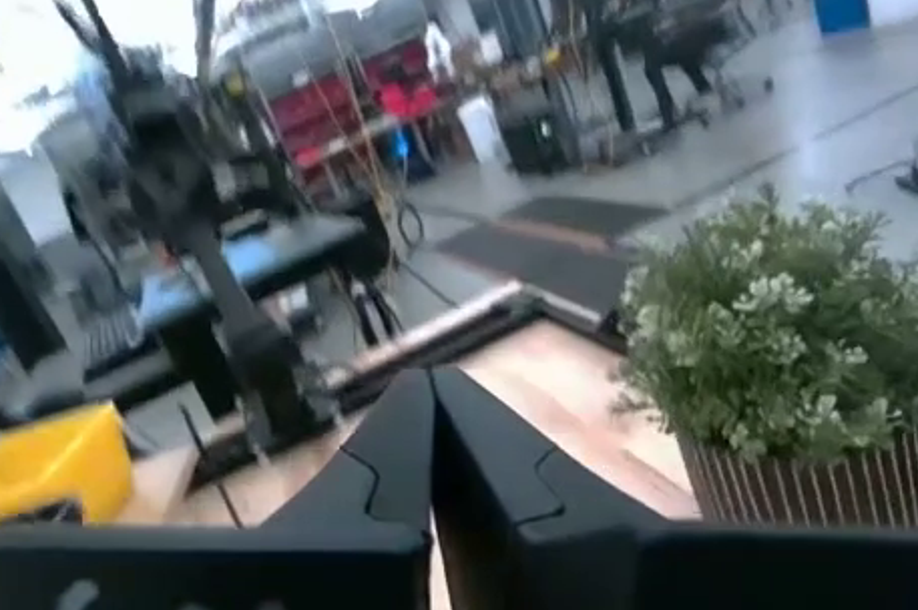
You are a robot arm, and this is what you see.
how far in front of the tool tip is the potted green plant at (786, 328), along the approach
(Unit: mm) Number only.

202

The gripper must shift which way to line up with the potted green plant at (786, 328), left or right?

right

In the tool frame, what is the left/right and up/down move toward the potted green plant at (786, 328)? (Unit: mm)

201 right, then 78 down

